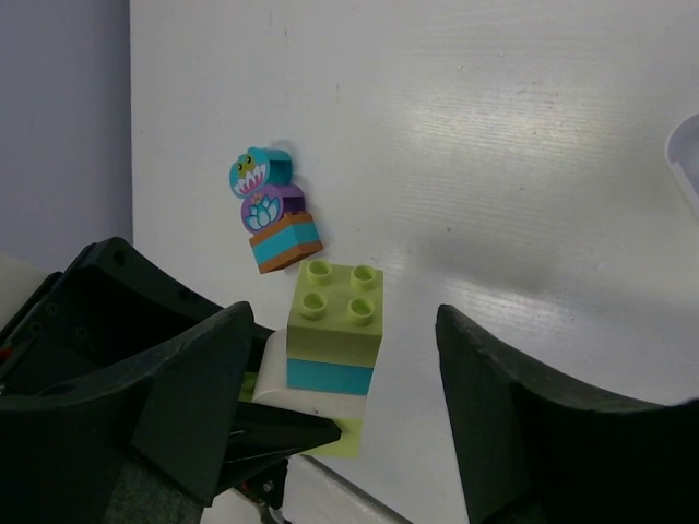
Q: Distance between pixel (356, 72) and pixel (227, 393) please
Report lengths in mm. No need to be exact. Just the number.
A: 318
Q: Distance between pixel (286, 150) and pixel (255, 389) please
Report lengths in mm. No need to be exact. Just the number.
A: 301
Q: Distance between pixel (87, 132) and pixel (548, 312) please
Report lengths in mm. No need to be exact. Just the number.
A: 638
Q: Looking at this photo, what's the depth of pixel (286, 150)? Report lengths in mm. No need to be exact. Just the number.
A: 428
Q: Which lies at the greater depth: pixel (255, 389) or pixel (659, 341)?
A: pixel (659, 341)
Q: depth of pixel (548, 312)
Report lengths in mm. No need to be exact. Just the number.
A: 300
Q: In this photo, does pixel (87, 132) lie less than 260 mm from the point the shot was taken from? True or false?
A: False.
